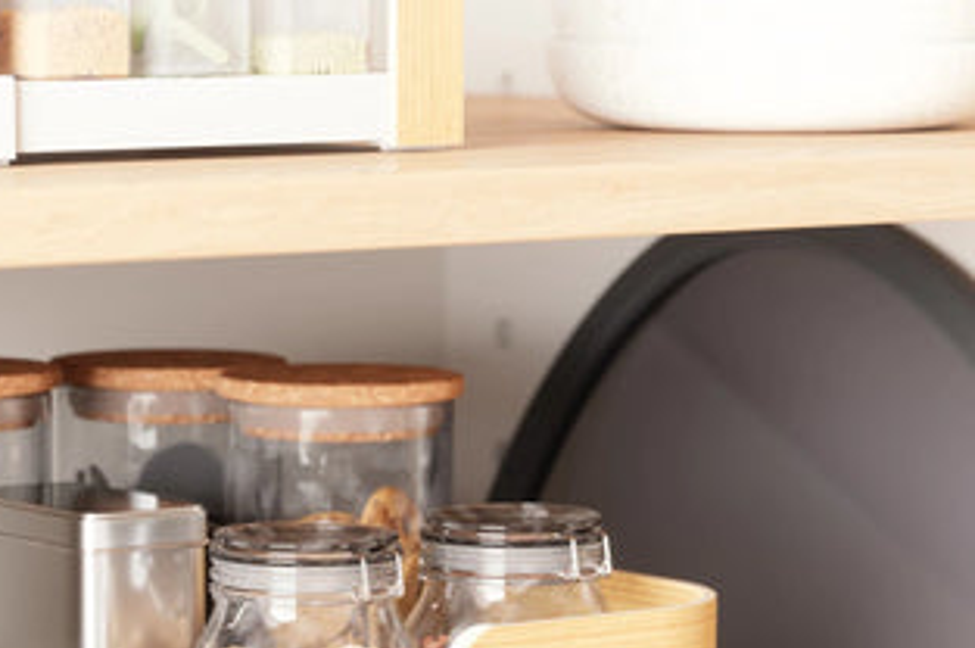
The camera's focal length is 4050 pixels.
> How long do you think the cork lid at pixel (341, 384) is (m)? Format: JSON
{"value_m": 0.11}
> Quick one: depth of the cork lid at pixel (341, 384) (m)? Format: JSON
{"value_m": 1.78}
